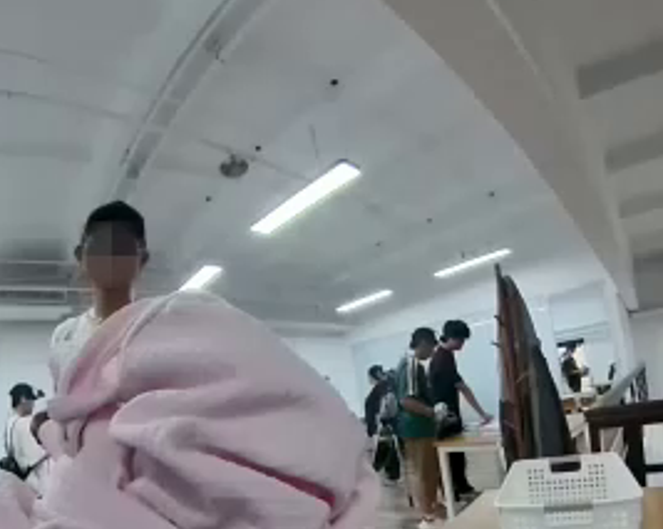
Prompt: How far would I have to move to get from the point at column 254, row 85 to the point at column 388, row 167 in a straight line? Give it in metres.
Response: about 1.71 meters

Prompt: Please report the distance between the lens and the point at column 122, row 137. Give it in metres.
Response: about 2.92 meters

Prompt: what depth is the point at column 286, row 266 at
Give it in metres.
Response: about 6.21 meters

Prompt: I wonder if the point at column 515, row 475 is further away from the camera than the point at column 443, row 100. (Y/N)
Response: N

Prompt: Work out how far the point at column 388, row 167 is from the camera's viewpoint. Give it in metres.
Response: about 4.13 meters

Prompt: camera to the point at column 244, row 185 distance pls
Give it in metres.
Response: about 4.16 meters

